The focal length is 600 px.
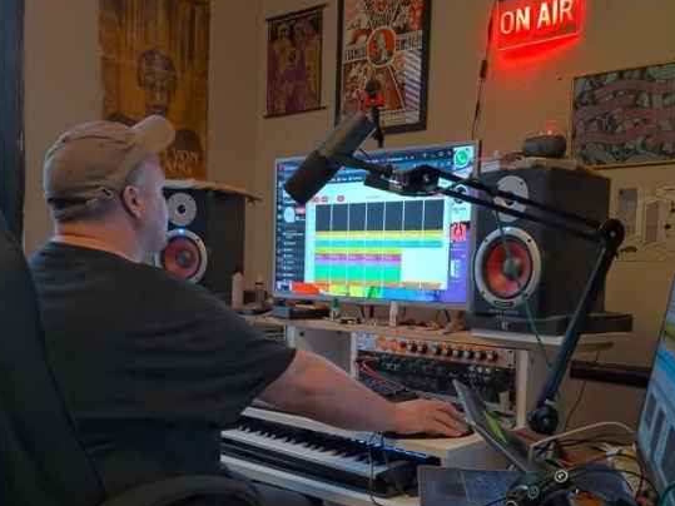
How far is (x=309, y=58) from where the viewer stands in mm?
2394

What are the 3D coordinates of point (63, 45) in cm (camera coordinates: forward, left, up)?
(208, 92, 70)

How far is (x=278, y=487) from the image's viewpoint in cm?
145

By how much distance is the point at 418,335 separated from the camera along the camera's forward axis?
1.50 m

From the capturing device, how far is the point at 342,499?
1.29 meters

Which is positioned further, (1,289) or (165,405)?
(165,405)

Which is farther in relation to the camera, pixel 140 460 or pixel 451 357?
pixel 451 357

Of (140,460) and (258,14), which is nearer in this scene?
(140,460)

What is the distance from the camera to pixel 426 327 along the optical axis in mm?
1610

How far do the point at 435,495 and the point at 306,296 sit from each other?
952mm

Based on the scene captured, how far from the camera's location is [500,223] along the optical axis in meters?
1.31

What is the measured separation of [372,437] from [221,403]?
0.39 meters

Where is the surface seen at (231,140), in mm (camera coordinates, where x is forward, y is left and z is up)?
(2557, 446, 472)

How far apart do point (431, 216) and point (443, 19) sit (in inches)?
31.7

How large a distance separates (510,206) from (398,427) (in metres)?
0.54

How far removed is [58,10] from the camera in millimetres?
2066

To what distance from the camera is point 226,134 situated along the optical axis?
2.54 metres

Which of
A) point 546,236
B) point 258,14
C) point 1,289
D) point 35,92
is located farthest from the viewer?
point 258,14

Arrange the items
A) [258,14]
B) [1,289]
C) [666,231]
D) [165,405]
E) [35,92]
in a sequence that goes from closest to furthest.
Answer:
[1,289]
[165,405]
[666,231]
[35,92]
[258,14]

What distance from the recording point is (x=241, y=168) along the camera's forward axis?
260cm

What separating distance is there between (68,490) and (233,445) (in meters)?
0.82

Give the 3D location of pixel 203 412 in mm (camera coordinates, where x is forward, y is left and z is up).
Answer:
(1045, 229, -274)

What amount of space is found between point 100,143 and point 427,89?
3.85ft
